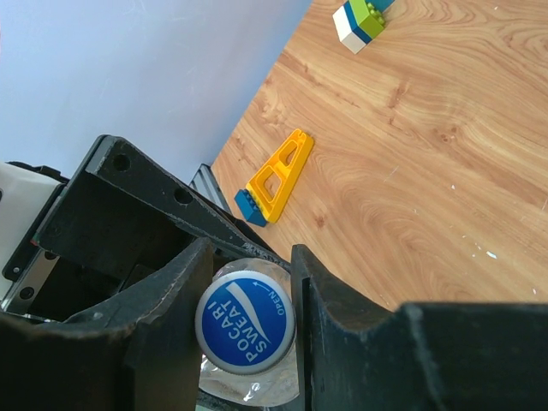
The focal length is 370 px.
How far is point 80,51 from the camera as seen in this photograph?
23.00 inches

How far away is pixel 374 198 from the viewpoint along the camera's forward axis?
15.55 inches

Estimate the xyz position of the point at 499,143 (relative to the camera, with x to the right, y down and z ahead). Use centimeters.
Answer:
(19.0, -5.2, 31.1)

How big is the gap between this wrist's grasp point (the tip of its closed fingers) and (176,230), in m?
0.067

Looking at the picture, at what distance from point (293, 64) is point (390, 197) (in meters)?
0.344

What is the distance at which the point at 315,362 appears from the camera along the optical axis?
71mm

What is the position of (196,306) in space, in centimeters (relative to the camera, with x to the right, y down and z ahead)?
(-2.3, 3.0, 11.0)

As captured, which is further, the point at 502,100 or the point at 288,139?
the point at 288,139

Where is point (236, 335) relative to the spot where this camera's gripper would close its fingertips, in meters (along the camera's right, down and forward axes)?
(-0.001, 0.018, -0.049)

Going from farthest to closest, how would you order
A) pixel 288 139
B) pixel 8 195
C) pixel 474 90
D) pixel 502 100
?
pixel 288 139, pixel 474 90, pixel 502 100, pixel 8 195

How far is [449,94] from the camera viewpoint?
1.192ft

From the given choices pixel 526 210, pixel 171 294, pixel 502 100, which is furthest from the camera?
pixel 502 100

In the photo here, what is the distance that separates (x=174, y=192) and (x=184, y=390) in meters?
0.098

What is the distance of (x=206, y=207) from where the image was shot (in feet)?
0.587

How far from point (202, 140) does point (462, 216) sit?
0.541 m

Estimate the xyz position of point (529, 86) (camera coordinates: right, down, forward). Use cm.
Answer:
(21.2, -9.9, 30.7)

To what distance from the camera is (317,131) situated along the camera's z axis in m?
0.511

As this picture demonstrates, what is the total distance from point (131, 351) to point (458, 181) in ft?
1.081

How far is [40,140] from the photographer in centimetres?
63.4

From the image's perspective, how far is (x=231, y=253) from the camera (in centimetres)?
17.8

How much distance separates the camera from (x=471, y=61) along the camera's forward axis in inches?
14.07

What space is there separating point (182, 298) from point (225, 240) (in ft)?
0.268

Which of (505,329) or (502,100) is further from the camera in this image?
(502,100)

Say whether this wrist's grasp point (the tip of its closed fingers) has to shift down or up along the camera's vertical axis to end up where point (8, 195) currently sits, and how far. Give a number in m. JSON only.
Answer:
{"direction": "up", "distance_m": 0.021}

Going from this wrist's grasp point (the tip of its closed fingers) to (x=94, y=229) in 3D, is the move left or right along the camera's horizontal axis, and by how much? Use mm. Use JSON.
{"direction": "left", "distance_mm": 75}

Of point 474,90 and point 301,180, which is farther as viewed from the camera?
point 301,180

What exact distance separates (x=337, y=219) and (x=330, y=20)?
1.119 feet
